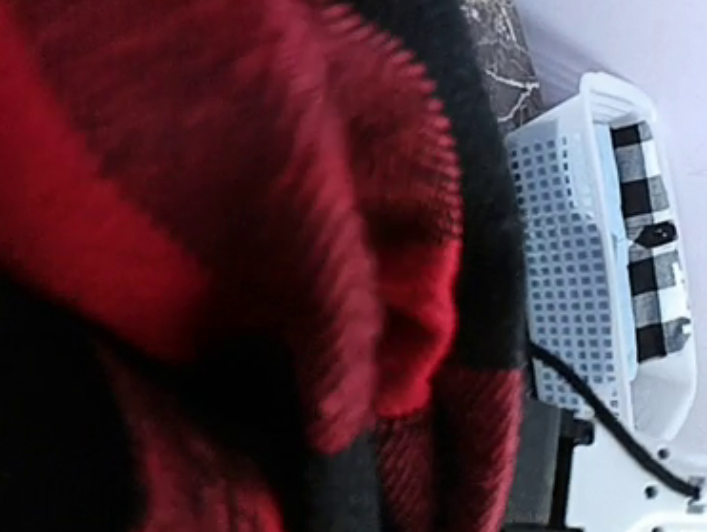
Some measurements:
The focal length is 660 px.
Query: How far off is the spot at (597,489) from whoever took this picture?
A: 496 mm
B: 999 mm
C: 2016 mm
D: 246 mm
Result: D
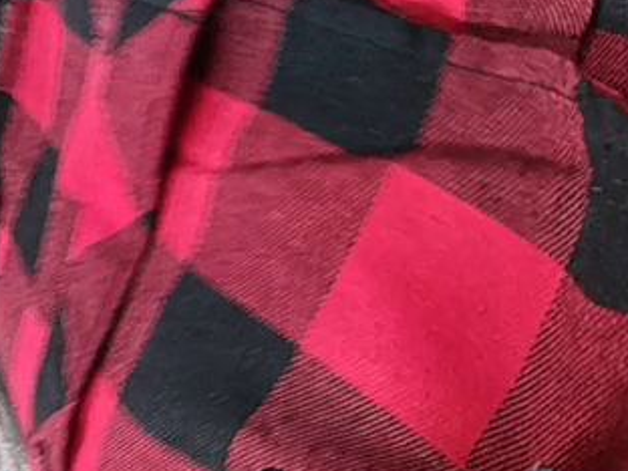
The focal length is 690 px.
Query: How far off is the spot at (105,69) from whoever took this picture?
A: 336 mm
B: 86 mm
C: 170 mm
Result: C
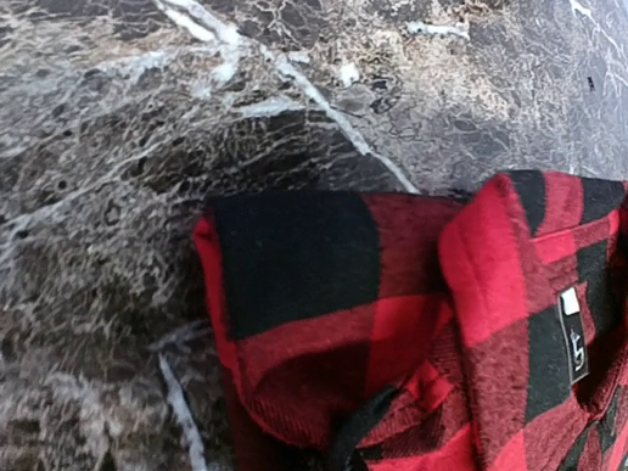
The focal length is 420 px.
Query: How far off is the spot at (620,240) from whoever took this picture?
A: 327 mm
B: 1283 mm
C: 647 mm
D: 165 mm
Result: D
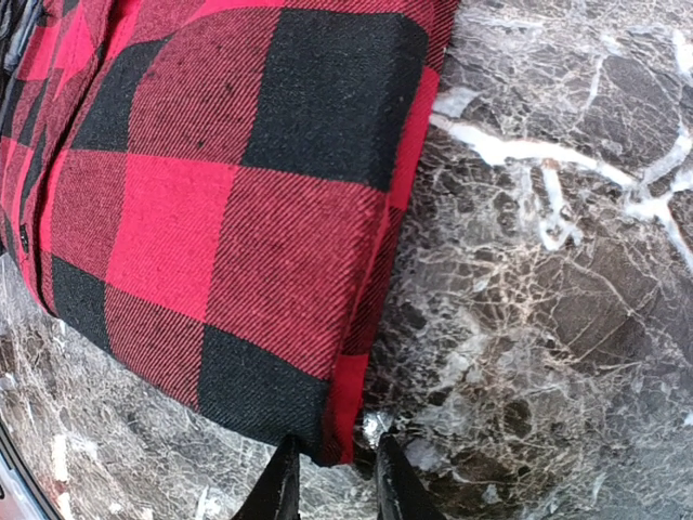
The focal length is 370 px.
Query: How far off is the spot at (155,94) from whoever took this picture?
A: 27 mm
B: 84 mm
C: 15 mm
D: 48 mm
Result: B
